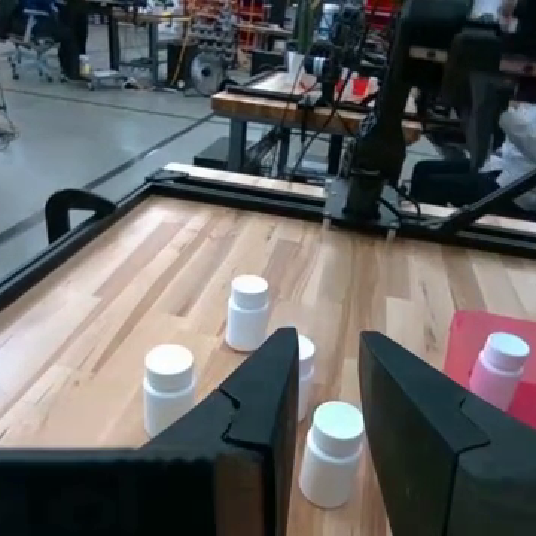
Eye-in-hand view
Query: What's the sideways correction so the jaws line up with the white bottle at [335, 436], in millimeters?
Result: right 19
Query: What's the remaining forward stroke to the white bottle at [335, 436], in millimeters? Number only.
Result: 164
